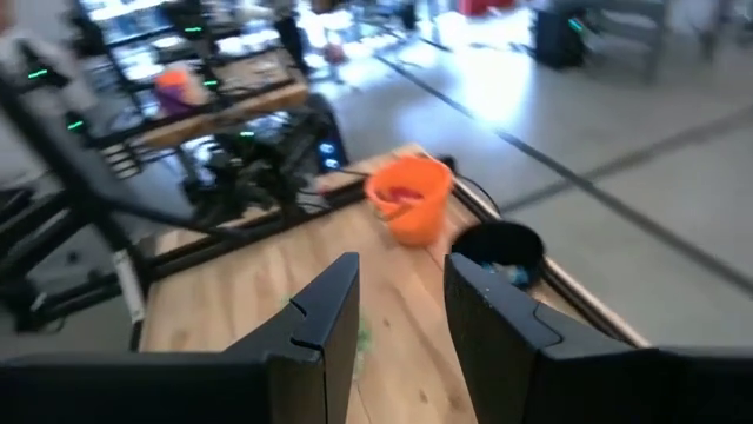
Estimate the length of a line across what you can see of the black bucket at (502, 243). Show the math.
Actual size ~ 12.5 cm
Edge pixels: (468, 228), (542, 267)
Size in pixels = sqrt((542 - 468)**2 + (267 - 228)**2) = 84 px
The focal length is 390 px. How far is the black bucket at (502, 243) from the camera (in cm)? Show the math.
Distance from the camera = focal length * actual size / size in pixels = 390 * 12.5 / 84 = 58.0 cm
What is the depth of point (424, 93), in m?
3.613
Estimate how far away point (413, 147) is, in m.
1.113
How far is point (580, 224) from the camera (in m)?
1.896
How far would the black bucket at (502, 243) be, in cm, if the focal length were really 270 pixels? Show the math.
Distance from the camera = focal length * actual size / size in pixels = 270 * 12.5 / 84 = 40.2 cm
